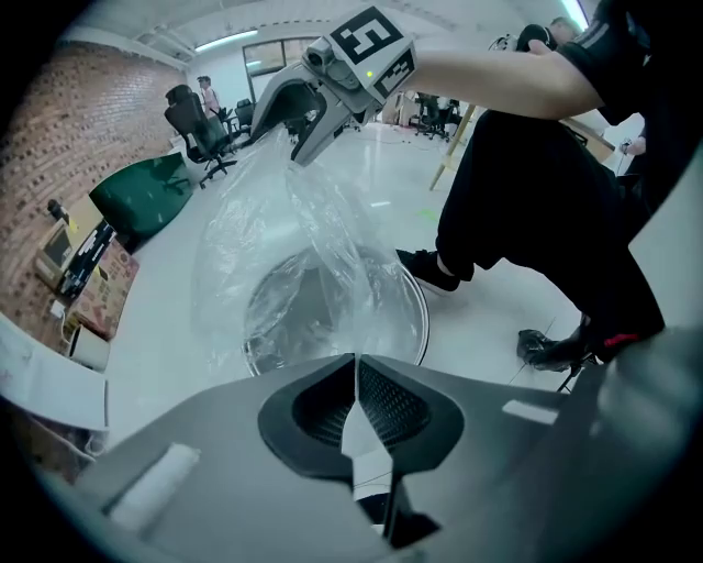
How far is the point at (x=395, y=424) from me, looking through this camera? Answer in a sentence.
It's 69 mm away.
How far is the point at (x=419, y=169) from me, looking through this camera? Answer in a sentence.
It's 1294 mm away.
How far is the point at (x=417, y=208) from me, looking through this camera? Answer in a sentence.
It's 890 mm away.
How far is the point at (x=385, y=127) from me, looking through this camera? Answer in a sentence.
It's 3191 mm away.
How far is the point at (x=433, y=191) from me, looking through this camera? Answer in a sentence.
It's 1028 mm away.
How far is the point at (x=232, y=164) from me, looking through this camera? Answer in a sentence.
It's 1502 mm away.
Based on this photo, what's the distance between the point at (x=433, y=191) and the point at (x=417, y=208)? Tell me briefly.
Roughly 304 mm.
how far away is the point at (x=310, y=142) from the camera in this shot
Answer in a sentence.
I'd estimate 155 mm.
